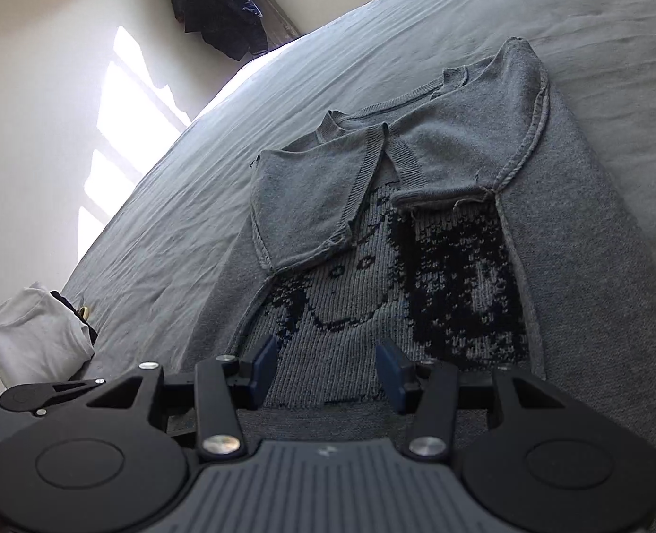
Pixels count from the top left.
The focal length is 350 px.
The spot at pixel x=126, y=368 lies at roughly 32.3 cm from the camera.
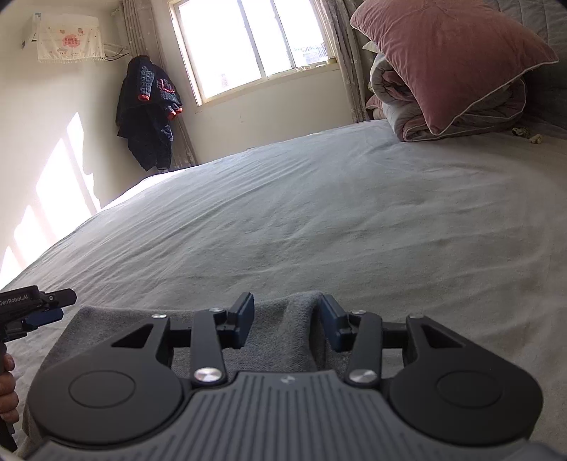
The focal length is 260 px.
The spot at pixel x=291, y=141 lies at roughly 121.4 cm from the camera.
